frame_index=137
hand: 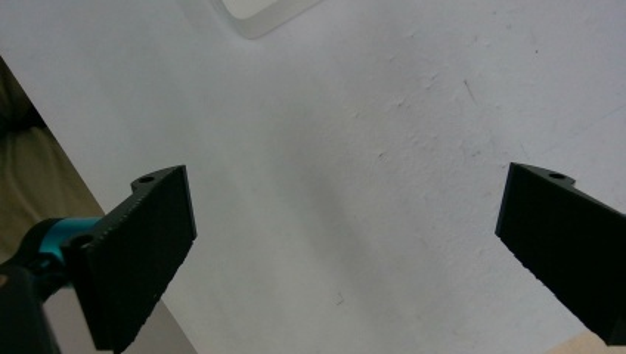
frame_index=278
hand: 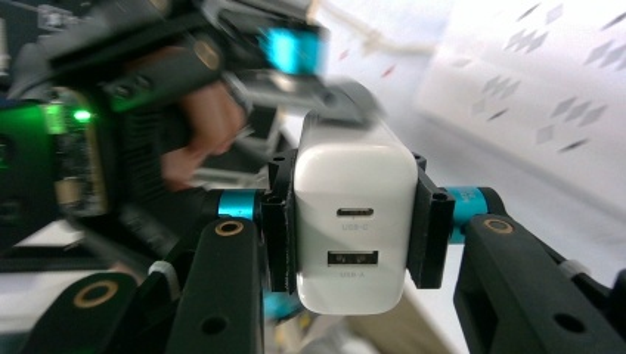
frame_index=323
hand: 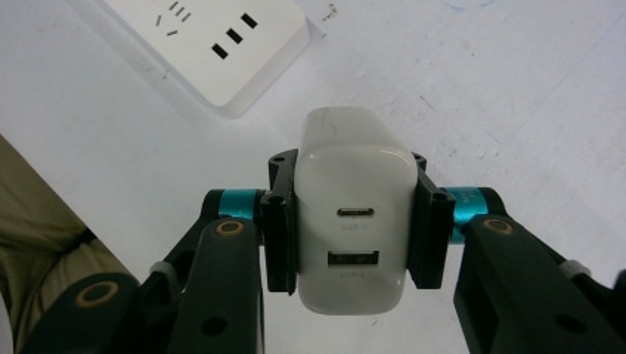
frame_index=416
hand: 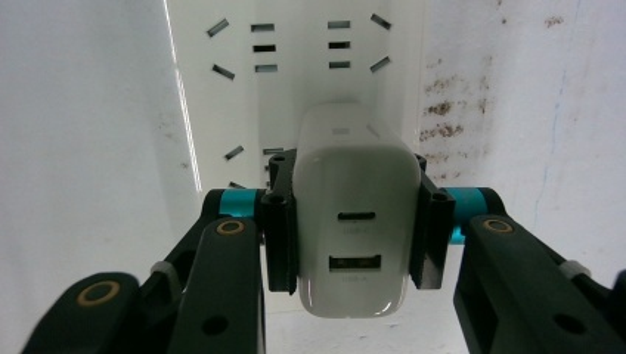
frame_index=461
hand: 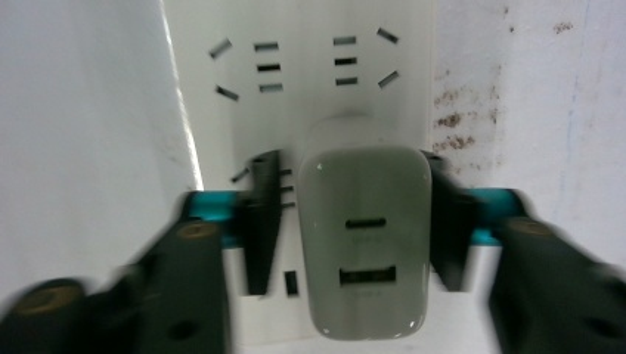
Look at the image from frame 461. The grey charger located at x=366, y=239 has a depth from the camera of 80 mm.
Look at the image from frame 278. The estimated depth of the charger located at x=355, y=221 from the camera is 84 mm.
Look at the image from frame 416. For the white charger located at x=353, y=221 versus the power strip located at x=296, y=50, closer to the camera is the white charger.
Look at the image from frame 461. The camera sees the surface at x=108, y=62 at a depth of 123 mm.
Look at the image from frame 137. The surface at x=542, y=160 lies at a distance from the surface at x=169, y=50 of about 242 mm.
